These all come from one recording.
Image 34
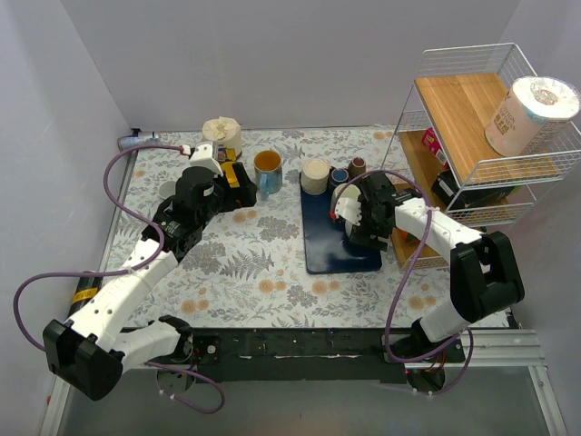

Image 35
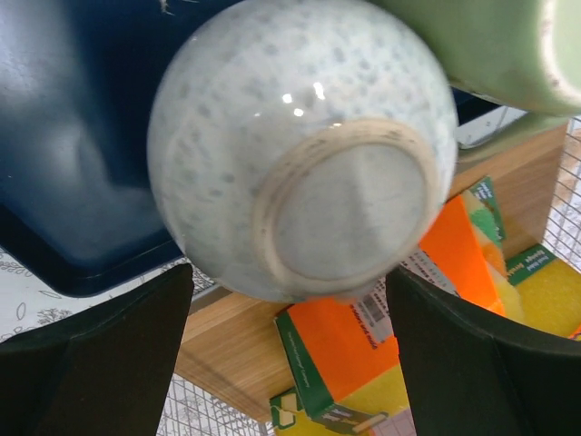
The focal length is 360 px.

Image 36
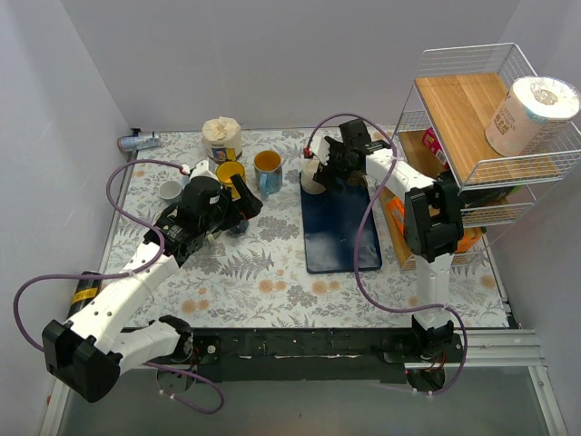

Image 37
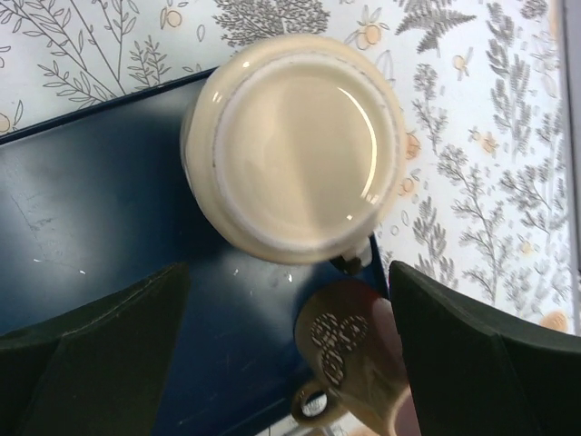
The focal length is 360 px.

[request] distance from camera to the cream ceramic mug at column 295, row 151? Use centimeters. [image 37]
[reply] 12.2 centimetres
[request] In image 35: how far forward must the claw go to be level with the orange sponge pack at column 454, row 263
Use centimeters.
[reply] 2.3 centimetres
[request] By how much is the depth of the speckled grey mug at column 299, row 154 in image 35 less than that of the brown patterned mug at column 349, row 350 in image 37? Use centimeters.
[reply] 10.9 centimetres
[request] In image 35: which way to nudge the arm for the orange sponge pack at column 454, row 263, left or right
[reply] right
